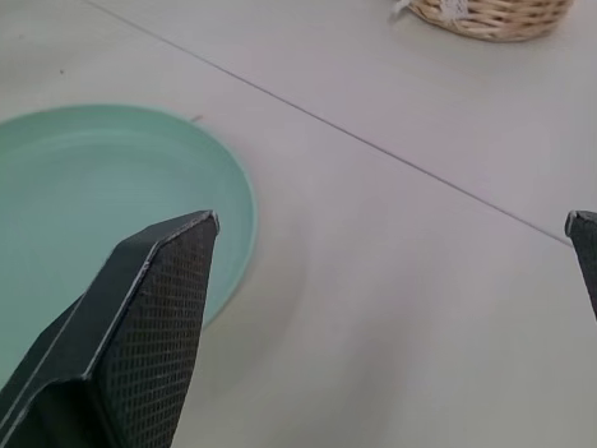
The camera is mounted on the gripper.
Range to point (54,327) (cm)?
6.6 cm.
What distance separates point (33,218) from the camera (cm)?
The camera is 29.9 cm from point (33,218).
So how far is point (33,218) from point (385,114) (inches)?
My estimate is 10.4 in.
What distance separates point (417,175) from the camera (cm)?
It's about 35.8 cm away.
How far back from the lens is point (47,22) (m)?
Estimated at 0.438 m.
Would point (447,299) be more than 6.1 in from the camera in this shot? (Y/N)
Y
